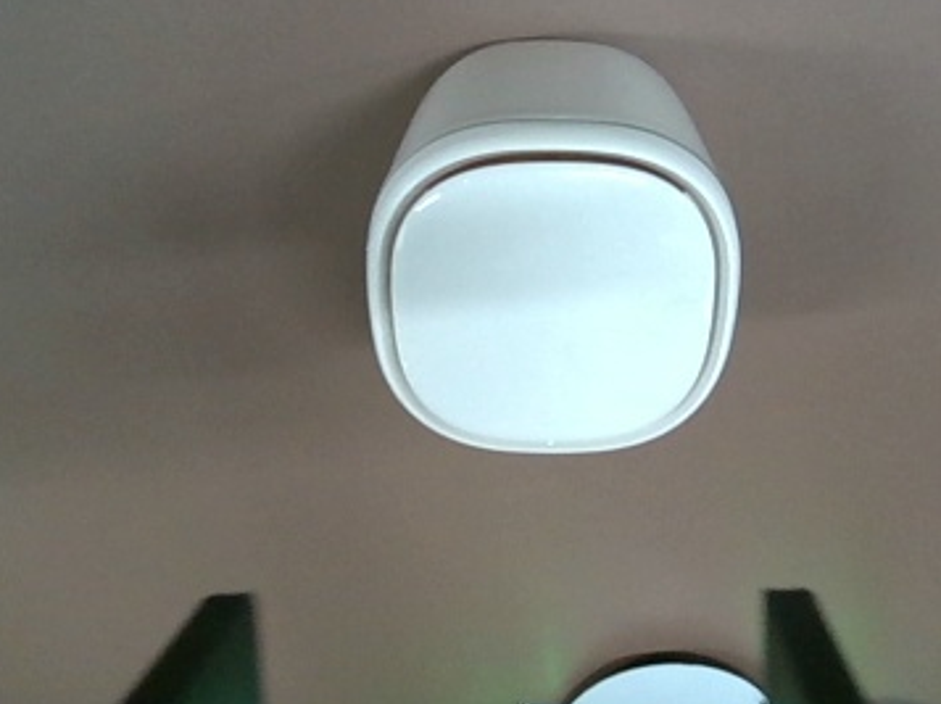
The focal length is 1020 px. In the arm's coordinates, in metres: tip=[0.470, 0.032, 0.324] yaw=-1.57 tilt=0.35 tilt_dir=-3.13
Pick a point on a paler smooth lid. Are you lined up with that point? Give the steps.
Paler smooth lid: pixel (560, 304)
Going straight down, the gripper lands at: (551, 115)
Offset right in the picture ≈ 0.002 m
Offset up in the picture ≈ -0.065 m
Picture right, in the arm's axes = (cos(yaw), sin(yaw)) = (cos(-1.57), sin(-1.57)) = (0.001, -1.000)
Picture up, in the arm's axes = (-sin(yaw), cos(yaw)) = (1.000, 0.001)
Move = offset right · picture right + offset up · picture up = 0.002 · (0.001, -1.000) + (-0.065) · (1.000, 0.001) = (-0.065, -0.002) m
New position = tip + move = (0.470, 0.032) + (-0.065, -0.002) = (0.405, 0.030) m
Length of the move = √((-0.065)² + (-0.002)²) = 0.065 m
Lined up (within 0.02 m)? 0.065 ≥ 0.02, so no
